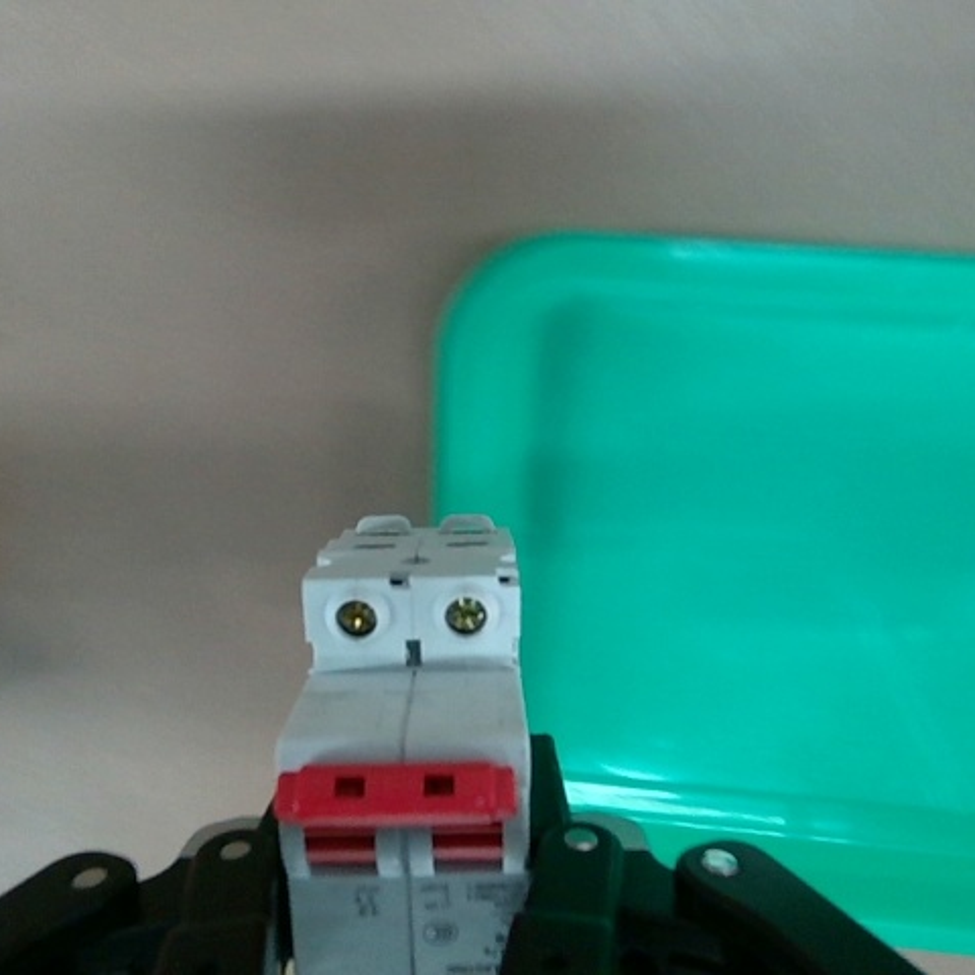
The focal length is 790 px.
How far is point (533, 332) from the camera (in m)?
0.23
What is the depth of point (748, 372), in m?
0.24
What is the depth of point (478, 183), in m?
0.22
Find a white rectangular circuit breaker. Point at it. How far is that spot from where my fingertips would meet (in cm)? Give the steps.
Where the fingertips would meet: pixel (426, 776), depth ~ 16.4 cm
White rectangular circuit breaker: pixel (403, 791), depth ~ 10.7 cm
Ahead = object depth - fingertip depth = 10.7 - 16.4 = -5.7 cm
Right of the fingertips ~ 0.1 cm
Down from the fingertips ~ -1.9 cm
Total distance = sqrt(ahead**2 + right**2 + down**2) = sqrt((-5.7)**2 + 0.1**2 + (-1.9)**2) = 6.0 cm
